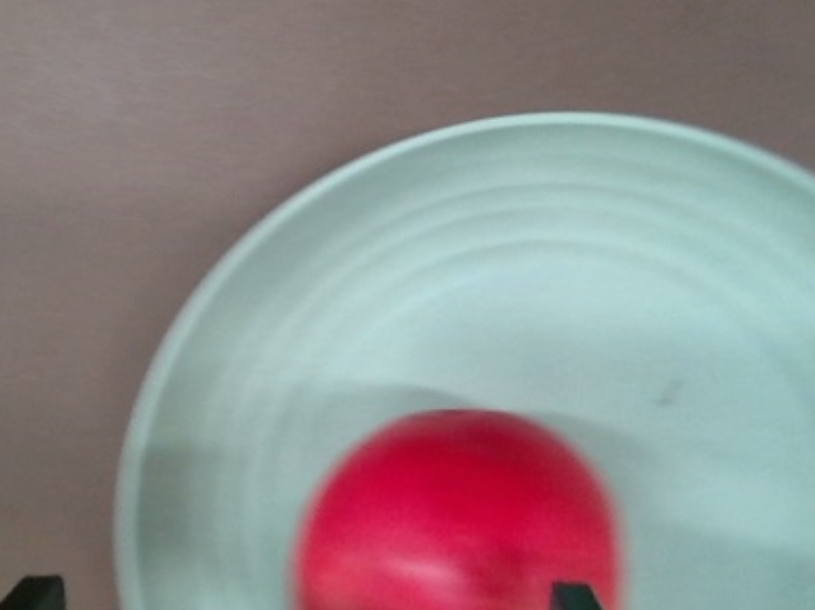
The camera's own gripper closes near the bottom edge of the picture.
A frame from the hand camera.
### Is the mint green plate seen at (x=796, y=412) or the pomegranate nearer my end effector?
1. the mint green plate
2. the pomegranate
2.

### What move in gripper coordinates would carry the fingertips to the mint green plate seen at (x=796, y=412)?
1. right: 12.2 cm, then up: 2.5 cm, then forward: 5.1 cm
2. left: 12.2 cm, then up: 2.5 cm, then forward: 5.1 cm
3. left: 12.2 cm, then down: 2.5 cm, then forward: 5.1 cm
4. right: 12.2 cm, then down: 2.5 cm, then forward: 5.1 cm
1.

